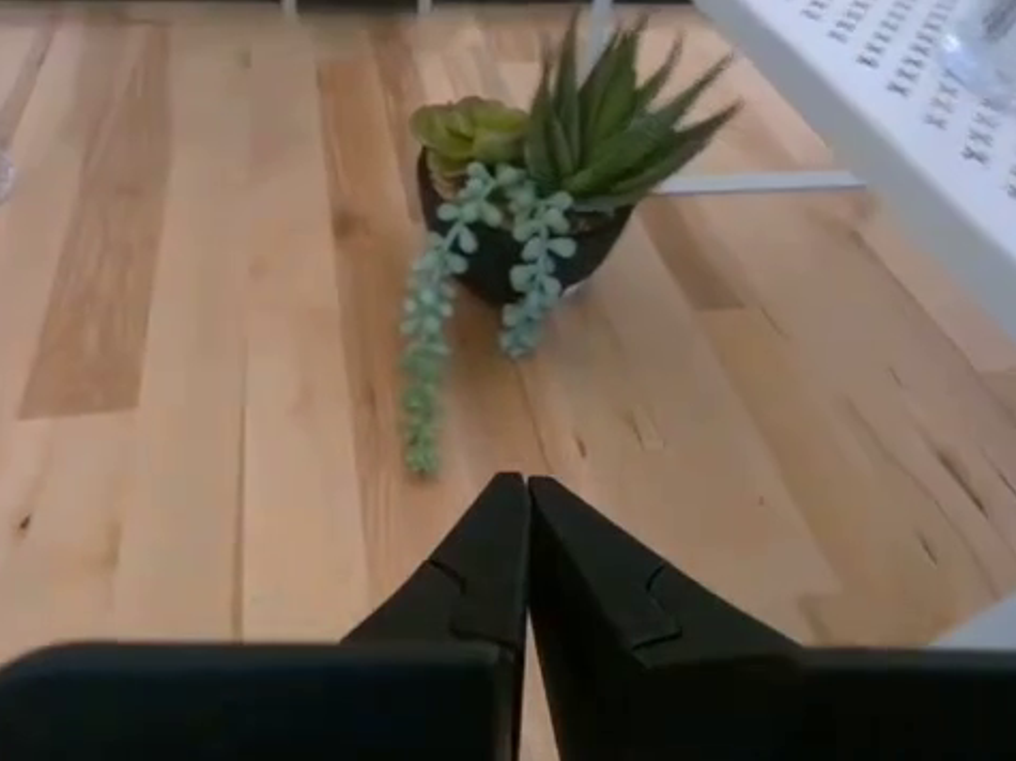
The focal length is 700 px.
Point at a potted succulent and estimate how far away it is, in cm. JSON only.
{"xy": [537, 176], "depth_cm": 28.3}
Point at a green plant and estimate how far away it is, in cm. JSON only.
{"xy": [610, 144], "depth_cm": 27.1}
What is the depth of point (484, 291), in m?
0.317
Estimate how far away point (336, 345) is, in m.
0.318
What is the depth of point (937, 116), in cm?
18.1
